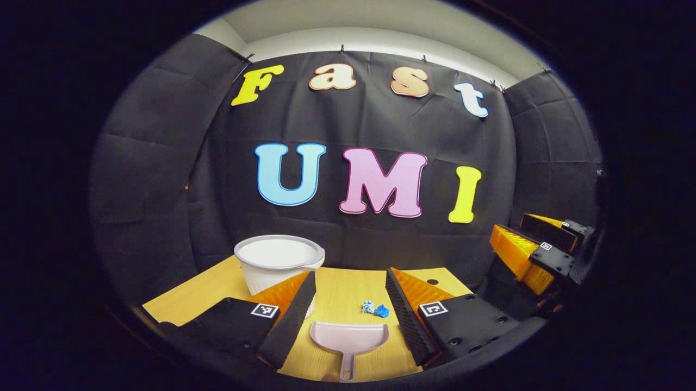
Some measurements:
the desktop at 348,288 compared to pixel 235,183, nearer ... The desktop at 348,288.
pixel 427,76 compared to pixel 403,294, nearer ... Pixel 403,294.
pixel 464,302 compared to pixel 389,157, nearer ... Pixel 464,302.
